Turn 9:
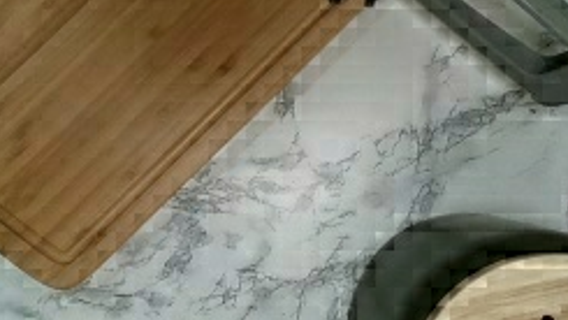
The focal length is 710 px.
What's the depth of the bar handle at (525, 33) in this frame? 511 mm.
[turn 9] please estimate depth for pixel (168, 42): 482 mm.
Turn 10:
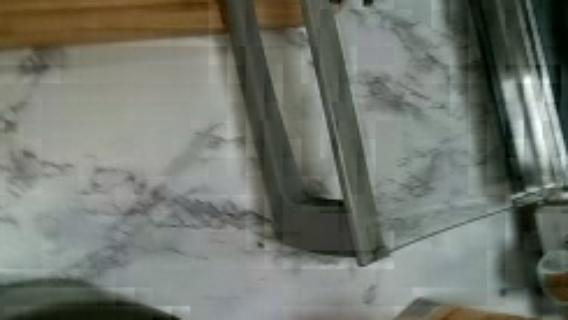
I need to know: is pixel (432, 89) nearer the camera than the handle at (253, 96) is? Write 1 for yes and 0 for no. 0
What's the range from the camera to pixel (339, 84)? 379 mm.
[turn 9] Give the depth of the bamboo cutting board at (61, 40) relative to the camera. 479 mm.
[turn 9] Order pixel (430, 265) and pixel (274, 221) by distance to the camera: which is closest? Pixel (430, 265).
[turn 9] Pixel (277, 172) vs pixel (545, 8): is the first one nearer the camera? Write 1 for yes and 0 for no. 0
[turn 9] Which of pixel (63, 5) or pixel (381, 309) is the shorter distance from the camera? Pixel (381, 309).
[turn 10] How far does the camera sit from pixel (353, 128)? 383 mm.
